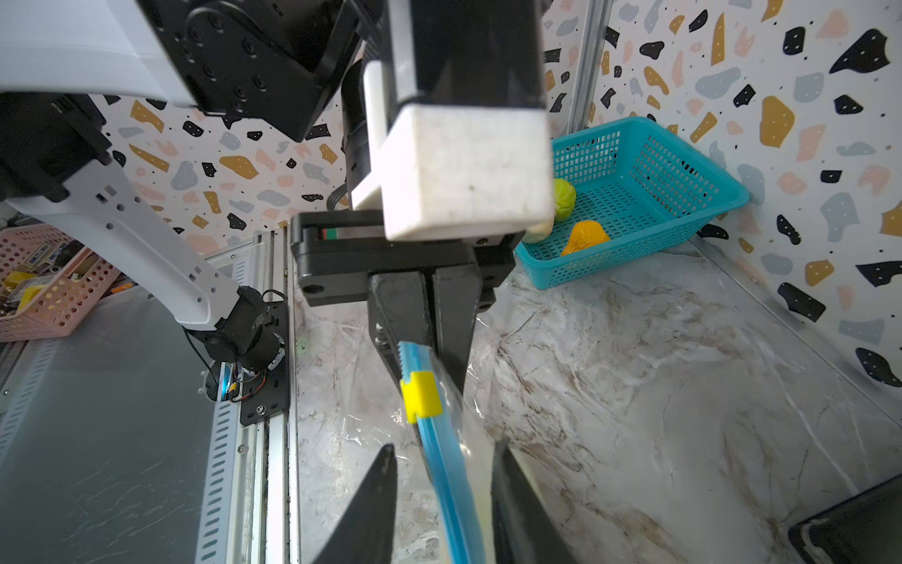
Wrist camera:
fingertips to the yellow slider at [421, 395] (inches)	0.8
the blue zip strip at [439, 469] vertical displacement from fingertip boresight, wrist camera (inches; use signs: + is up)	-0.3
the blue zip strip at [439, 469] z distance from camera (inches)	4.0
